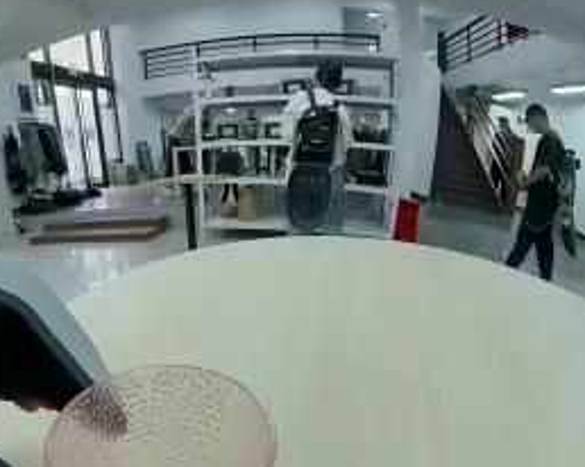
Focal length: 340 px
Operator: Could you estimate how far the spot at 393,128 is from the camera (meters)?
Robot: approximately 3.96 m
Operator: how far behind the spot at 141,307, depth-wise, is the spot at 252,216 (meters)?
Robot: approximately 3.68 m
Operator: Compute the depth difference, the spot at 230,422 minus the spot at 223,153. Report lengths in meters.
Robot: approximately -3.83 m
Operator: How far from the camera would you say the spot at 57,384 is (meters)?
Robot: approximately 0.12 m
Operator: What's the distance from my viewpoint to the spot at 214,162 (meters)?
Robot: approximately 3.94 m
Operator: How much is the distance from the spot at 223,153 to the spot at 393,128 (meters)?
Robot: approximately 1.80 m
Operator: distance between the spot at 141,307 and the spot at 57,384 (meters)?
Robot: approximately 0.29 m
